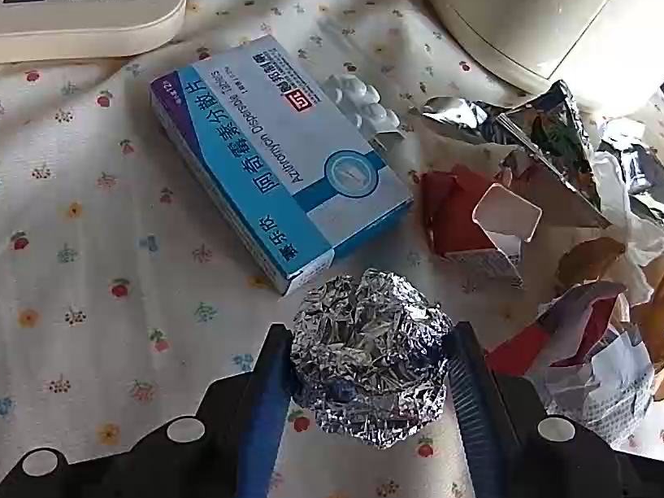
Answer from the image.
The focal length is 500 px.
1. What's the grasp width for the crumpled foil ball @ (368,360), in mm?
I'd put it at 35 millimetres.
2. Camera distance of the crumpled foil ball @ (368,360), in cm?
It's roughly 10.8 centimetres from the lens.
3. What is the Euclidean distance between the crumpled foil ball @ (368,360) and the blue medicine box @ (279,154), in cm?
Best guess: 10.9 centimetres.
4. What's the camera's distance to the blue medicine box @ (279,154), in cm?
The camera is 19.4 centimetres from the blue medicine box @ (279,154).
